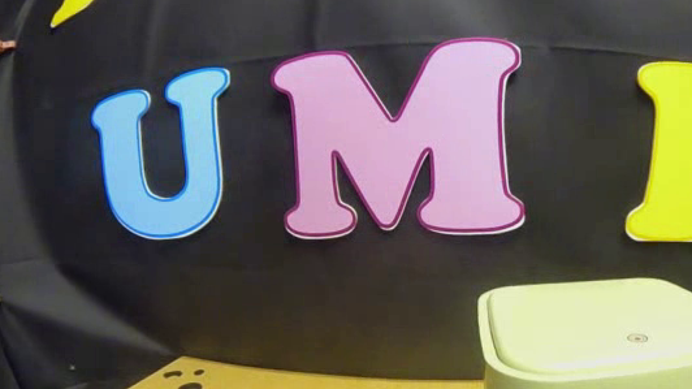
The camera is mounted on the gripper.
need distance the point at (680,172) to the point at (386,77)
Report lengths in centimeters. 44.3 cm or so.
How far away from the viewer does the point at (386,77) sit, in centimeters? 55.6 cm or so.
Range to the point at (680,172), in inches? 17.4 in from the camera.
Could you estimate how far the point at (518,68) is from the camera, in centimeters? The depth is 50.0 cm.
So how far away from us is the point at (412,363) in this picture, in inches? Estimated at 26.4 in.
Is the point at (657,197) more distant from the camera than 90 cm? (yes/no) no
